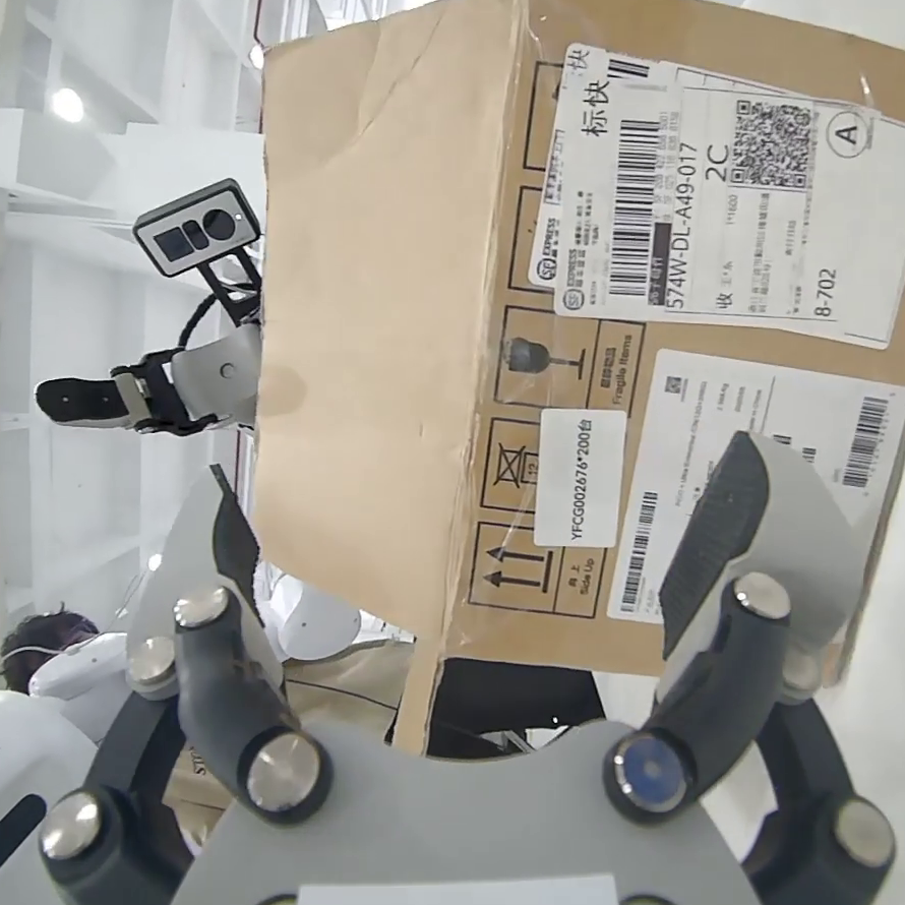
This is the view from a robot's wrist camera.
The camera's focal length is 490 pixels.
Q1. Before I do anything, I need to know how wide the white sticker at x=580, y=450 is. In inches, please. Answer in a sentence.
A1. The white sticker at x=580, y=450 has a width of 1.2 inches.

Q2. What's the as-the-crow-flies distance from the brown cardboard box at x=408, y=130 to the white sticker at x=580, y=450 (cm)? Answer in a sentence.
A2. Going straight from the brown cardboard box at x=408, y=130 to the white sticker at x=580, y=450 covers 13.0 centimetres.

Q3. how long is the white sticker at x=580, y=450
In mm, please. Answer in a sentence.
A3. The length of the white sticker at x=580, y=450 is about 51 millimetres.

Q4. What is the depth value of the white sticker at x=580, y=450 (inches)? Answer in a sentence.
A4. The white sticker at x=580, y=450 sits 7.0 inches from the camera.

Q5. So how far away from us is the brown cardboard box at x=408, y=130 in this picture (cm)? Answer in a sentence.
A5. Along the camera's viewing axis, the brown cardboard box at x=408, y=130 is 17.1 centimetres out.

